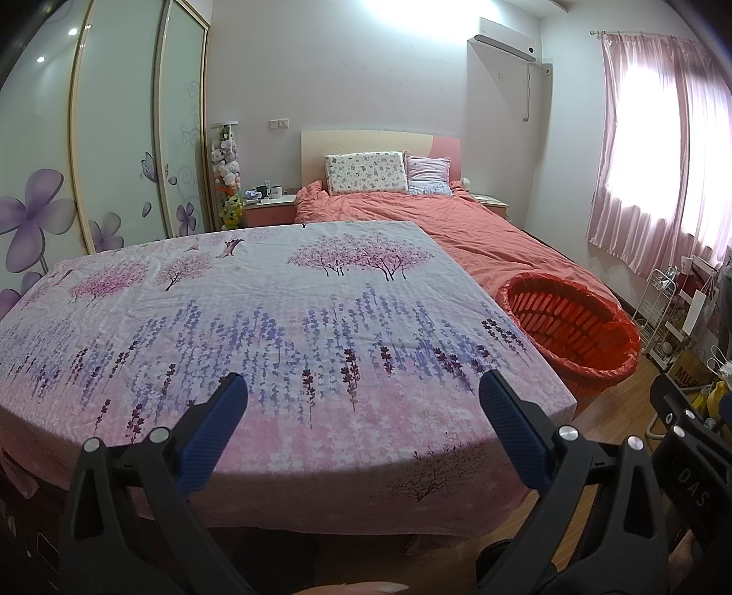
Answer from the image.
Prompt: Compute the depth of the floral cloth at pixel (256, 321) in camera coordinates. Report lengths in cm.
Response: The distance from the camera to the floral cloth at pixel (256, 321) is 32.4 cm.

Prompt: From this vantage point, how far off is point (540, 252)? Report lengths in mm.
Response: Point (540, 252) lies at roughly 1300 mm from the camera.

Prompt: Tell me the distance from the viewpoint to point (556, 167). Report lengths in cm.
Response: The distance from the camera to point (556, 167) is 228.9 cm.

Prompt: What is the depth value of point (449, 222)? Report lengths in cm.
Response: Point (449, 222) is at a depth of 163.2 cm.

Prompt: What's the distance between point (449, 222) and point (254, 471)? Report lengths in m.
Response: Point (449, 222) and point (254, 471) are 1.692 m apart.

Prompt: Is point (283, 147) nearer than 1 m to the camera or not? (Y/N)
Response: N

